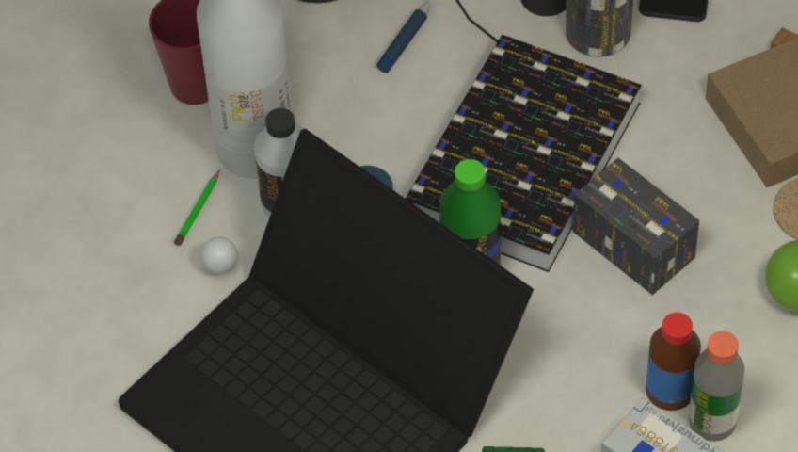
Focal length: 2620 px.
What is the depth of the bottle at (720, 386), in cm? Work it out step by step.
Actual span ≈ 4.8 cm
Edge pixels: (693, 382), (741, 389)
Span in the image = √((741 - 693)² + (389 - 382)²) = 49 px
Distance = focal length · actual span / span in the image = 2620 · 4.8 / 49 = 256.7 cm
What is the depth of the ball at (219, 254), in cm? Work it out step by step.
Actual span ≈ 3.9 cm
Edge pixels: (219, 236), (219, 273)
Span in the image = 273 - 236 = 37 px
Distance = focal length · actual span / span in the image = 2620 · 3.9 / 37 = 276.2 cm
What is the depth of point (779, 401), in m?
2.673
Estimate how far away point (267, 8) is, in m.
2.659
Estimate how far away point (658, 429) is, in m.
2.575
